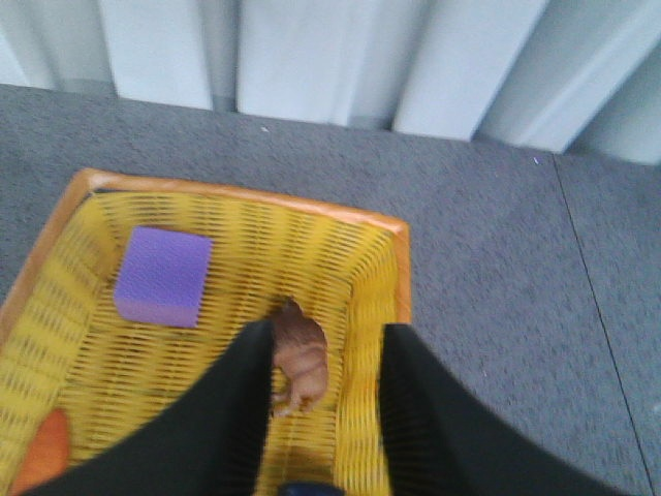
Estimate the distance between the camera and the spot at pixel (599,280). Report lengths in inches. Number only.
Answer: 21.1
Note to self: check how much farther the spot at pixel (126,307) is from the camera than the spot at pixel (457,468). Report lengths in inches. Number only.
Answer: 12.6
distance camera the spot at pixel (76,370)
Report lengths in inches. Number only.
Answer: 15.4
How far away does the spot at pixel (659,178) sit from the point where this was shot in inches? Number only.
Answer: 25.1
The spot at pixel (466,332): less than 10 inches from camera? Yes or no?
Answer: no
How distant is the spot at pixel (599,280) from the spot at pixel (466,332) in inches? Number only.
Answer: 6.8
